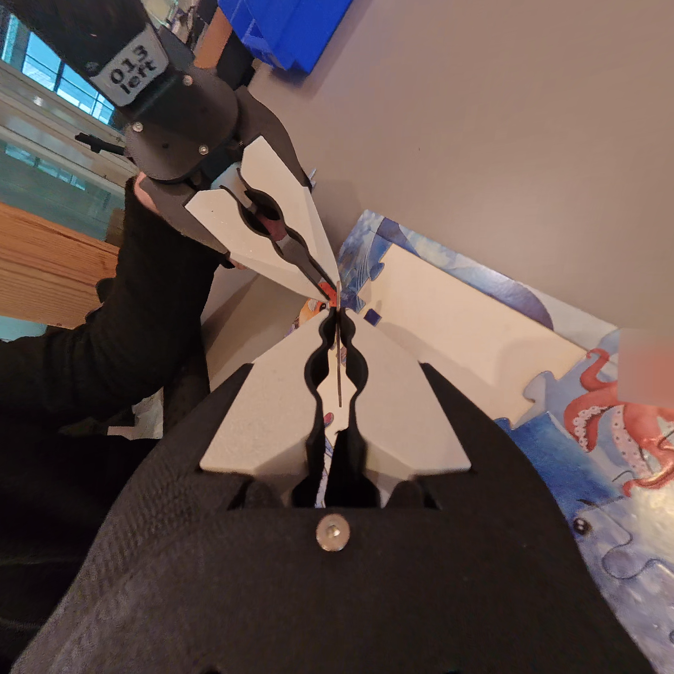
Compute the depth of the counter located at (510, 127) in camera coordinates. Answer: 169 millimetres
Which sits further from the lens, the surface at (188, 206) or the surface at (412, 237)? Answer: the surface at (412, 237)
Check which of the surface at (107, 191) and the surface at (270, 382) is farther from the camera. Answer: the surface at (107, 191)
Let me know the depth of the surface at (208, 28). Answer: 501 millimetres
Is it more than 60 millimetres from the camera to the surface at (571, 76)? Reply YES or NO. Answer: YES
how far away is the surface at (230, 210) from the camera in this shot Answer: 169 millimetres
